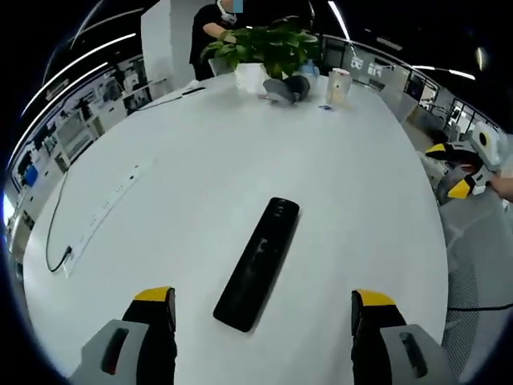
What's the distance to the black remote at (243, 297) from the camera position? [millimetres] 142 mm
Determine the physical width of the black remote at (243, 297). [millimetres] 39 mm
